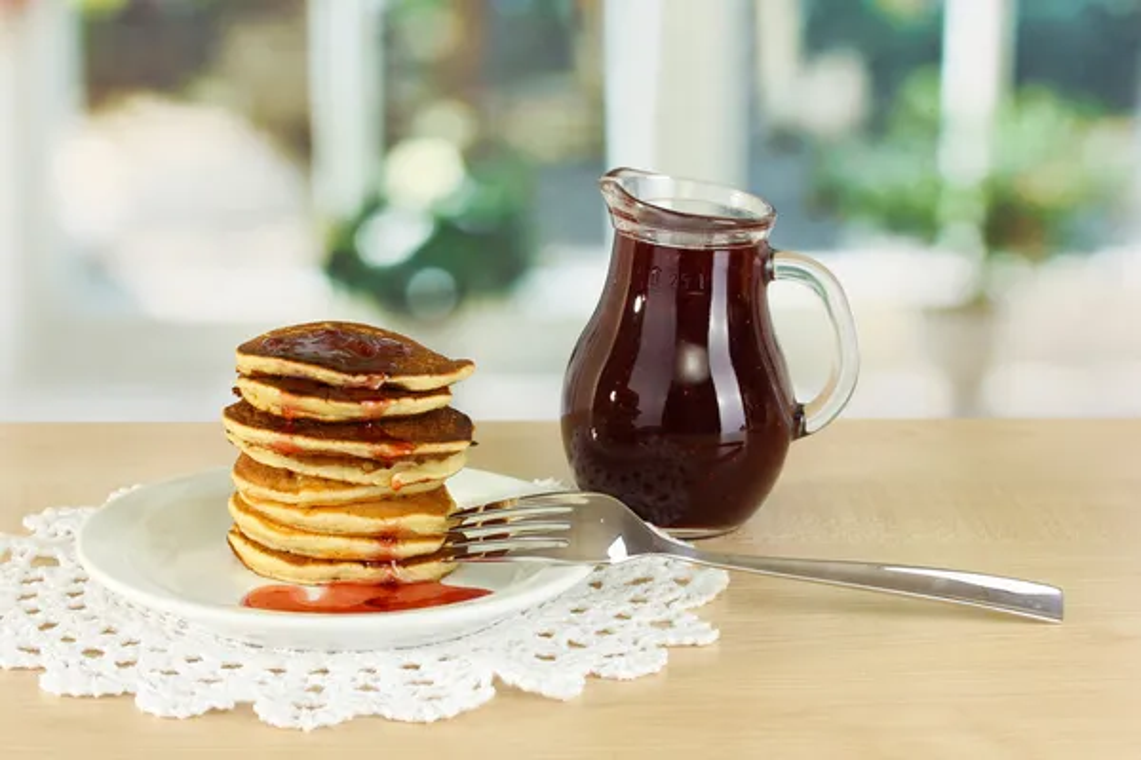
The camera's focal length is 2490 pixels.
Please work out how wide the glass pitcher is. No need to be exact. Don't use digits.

Ten centimetres

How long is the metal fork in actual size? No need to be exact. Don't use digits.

Nineteen centimetres

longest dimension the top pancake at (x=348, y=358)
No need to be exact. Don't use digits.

Seven centimetres

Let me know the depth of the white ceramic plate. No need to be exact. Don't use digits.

Seventy-nine centimetres

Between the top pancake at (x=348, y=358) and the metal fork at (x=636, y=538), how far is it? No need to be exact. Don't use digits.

Eleven centimetres

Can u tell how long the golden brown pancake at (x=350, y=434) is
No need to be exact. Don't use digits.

Eight centimetres

